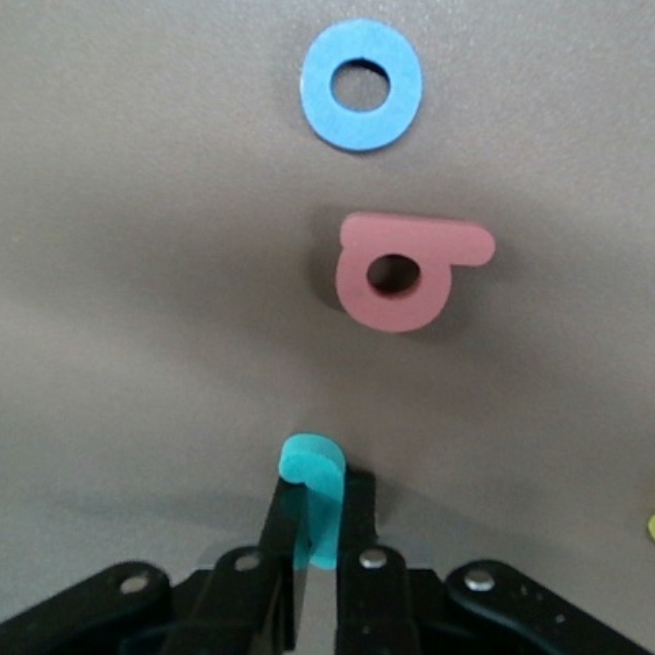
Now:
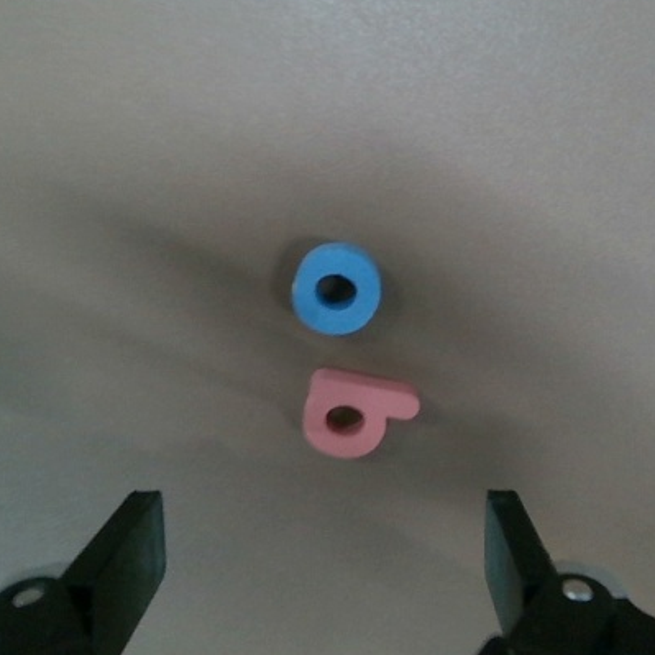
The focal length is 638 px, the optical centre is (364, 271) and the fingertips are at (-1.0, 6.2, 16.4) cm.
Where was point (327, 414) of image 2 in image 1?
[369, 269]
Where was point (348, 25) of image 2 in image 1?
out of view
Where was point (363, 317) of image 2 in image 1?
[403, 117]
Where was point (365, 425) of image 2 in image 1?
[423, 281]
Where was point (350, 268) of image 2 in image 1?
[376, 46]
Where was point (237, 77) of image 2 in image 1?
out of view
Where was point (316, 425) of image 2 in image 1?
[356, 288]
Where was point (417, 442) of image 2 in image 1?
[496, 306]
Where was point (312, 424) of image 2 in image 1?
[351, 287]
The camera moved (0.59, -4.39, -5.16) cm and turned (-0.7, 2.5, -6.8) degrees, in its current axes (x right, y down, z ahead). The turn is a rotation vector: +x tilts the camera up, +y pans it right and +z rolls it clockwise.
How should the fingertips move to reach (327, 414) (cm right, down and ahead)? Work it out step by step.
Same point in image 1: (369, 269)
Lens distortion: small
Without the rotation = (369, 269) rotated by (0.7, -2.5, 6.8) degrees = (342, 260)
Disparity in y = 260 - 414 = -154 px
Pixels from centre = 260 - 271 = -11 px
Depth = (focal length * move down - pixels from centre * move ahead) / disparity = (638 * (-4.39) - (-11) * (-5.16)) / (-154) = (-2800.82 - 56.76) / (-154) = -2857.58 / (-154) = 18.6 cm
Right of the camera = (x - centre x) * depth / focal length = (327 - 364) * 18.6 / 638 = -1.1 cm
Down from the camera = (y - centre y) * depth / focal length = (414 - 271) * 18.6 / 638 = 4.2 cm
From the fingertips = (right, down, depth) - fingertips = (-1.1, 4.2, 18.6) - (-1.0, 6.2, 16.4) = (-0.1, -2.0, 2.2) cm
Between the fingers? no
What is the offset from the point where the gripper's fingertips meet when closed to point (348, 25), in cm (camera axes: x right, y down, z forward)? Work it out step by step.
Same point in image 1: out of view, so can't triangulate
Depth by eye ~ 16.3 cm
Right of the camera = (x - centre x) * depth / focal length = (348 - 364) * 16.3 / 638 = -0.4 cm
Down from the camera = (y - centre y) * depth / focal length = (25 - 271) * 16.3 / 638 = -6.3 cm
From the fingertips = (right, down, depth) - fingertips = (-0.4, -6.3, 16.3) - (-1.0, 6.2, 16.4) = (0.6, -12.5, -0.1) cm
Between the fingers? no
